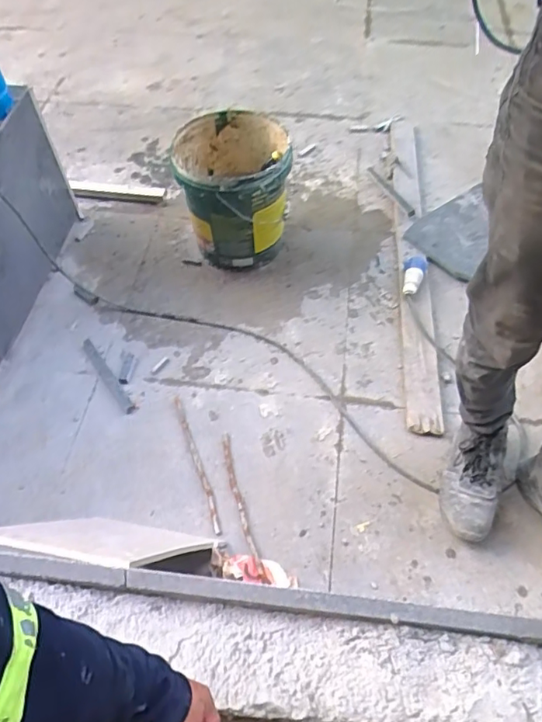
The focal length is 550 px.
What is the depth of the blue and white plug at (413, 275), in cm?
144.2
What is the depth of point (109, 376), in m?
1.343
